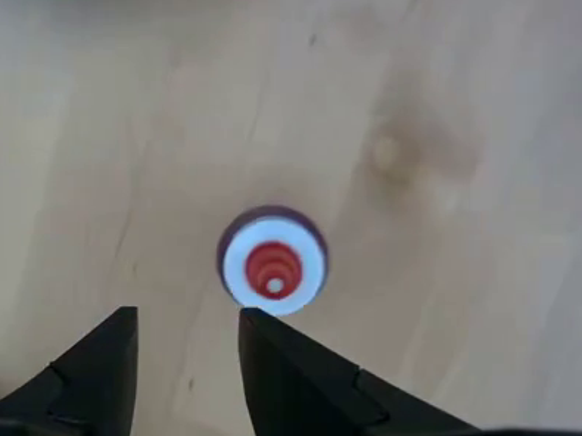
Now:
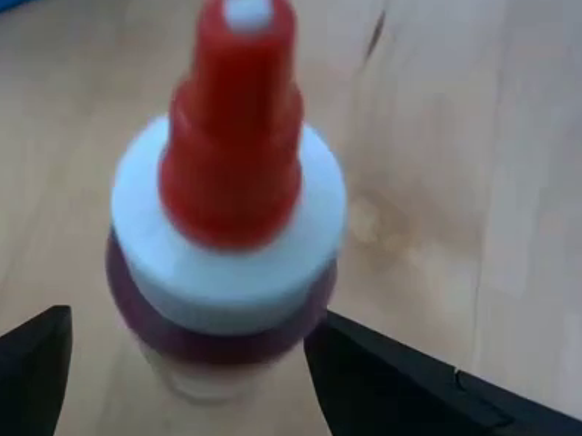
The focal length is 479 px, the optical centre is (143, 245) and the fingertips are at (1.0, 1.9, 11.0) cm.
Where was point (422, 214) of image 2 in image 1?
[432, 148]
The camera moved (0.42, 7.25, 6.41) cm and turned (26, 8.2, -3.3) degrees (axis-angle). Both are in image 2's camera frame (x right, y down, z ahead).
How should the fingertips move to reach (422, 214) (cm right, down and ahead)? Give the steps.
Match in image 1: (432, 148)
Lens distortion: small
With the camera's turn undone = (432, 148) rotated by (-26, -8.2, 3.3) degrees = (348, 383)
Parallax in y = 383 − 214 = 169 px
Pixels from centre = 383 − 245 = 138 px
Depth = (focal length × move down − pixels from centre × move ahead) ÷ parallax = (479 × 7.25 − 138 × 6.41) ÷ 169 = (3472.75 − 884.58) ÷ 169 = 2588.17 ÷ 169 = 15.3 cm
Right of the camera = (x − centre x) × depth ÷ focal length = (422 − 143) × 15.3 ÷ 479 = 8.9 cm
Down from the camera = (y − centre y) × depth ÷ focal length = (214 − 245) × 15.3 ÷ 479 = -1.0 cm
Offset = (right, down, depth) − fingertips = (8.9, -1.0, 15.3) − (1.0, 1.9, 11.0) = (7.9, -2.9, 4.3) cm
Would the fingertips close on that exact spot? no
